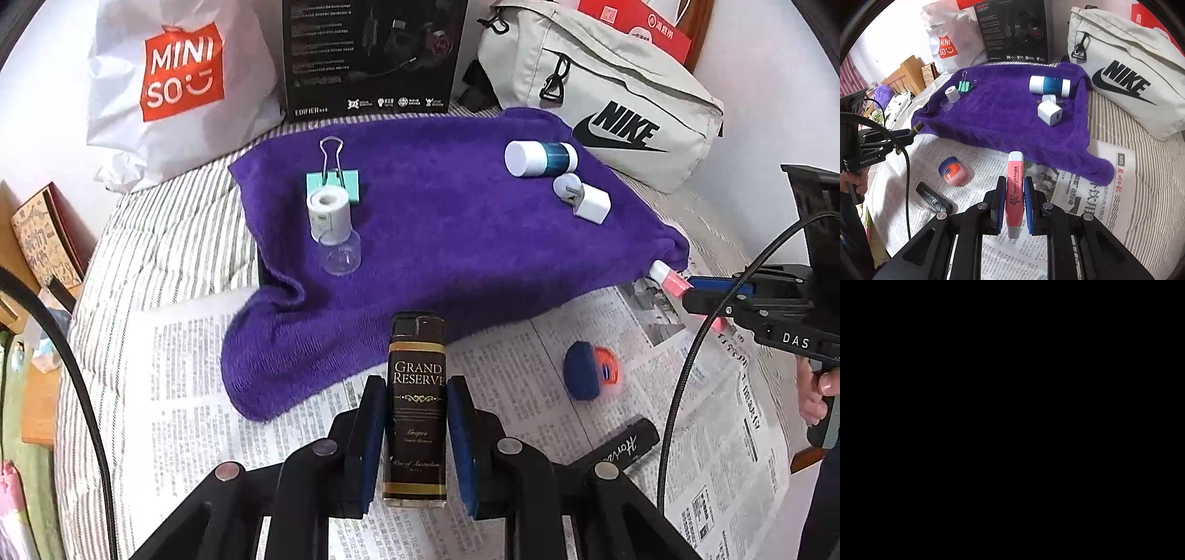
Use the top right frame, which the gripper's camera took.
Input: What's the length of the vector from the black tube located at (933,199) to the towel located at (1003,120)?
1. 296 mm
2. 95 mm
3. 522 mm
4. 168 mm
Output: 4. 168 mm
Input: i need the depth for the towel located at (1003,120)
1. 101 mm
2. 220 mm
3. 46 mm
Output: 2. 220 mm
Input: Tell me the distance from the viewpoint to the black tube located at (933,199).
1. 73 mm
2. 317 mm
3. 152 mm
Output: 3. 152 mm
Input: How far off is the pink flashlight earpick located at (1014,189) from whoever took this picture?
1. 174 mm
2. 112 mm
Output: 2. 112 mm
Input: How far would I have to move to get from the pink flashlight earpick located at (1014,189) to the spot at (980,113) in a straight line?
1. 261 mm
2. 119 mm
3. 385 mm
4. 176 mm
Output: 4. 176 mm
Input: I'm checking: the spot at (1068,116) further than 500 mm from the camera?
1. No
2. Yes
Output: 1. No
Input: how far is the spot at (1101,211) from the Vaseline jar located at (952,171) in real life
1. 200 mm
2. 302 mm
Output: 1. 200 mm
